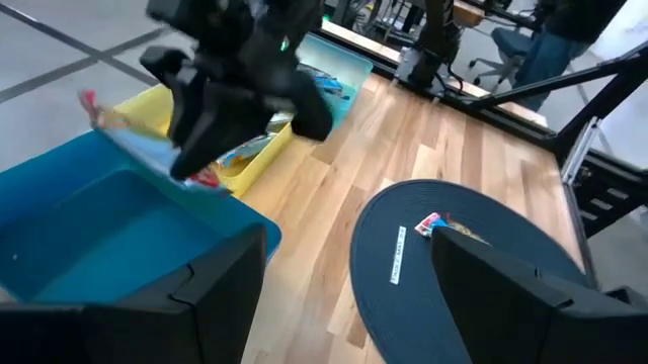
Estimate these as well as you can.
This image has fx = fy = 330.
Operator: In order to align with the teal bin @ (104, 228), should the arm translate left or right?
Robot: Left
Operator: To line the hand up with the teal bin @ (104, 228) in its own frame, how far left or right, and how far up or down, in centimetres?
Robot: 26.1 cm to the left, 11.6 cm down
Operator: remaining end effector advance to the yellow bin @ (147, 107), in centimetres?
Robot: 35.6 cm
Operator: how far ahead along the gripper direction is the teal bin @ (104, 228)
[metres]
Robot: 0.231 m
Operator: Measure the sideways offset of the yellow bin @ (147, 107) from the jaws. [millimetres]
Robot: 256 mm to the left
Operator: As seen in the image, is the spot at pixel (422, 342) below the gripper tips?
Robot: Yes
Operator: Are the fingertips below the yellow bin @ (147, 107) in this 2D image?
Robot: Yes
